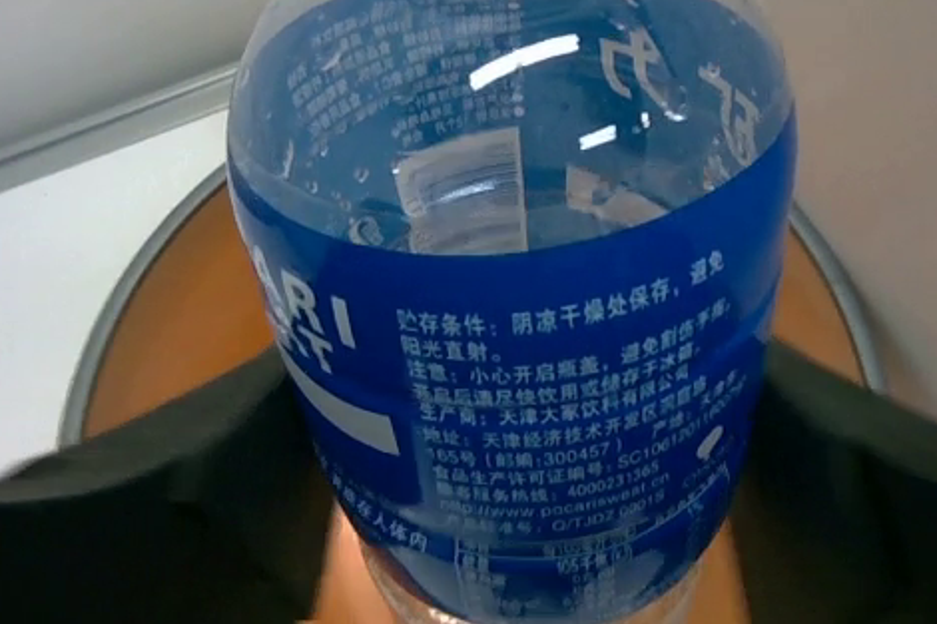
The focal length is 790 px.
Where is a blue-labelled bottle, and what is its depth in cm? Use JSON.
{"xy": [511, 256], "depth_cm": 7.7}
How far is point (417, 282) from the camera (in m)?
0.078
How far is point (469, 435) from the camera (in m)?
0.087
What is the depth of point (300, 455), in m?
0.110
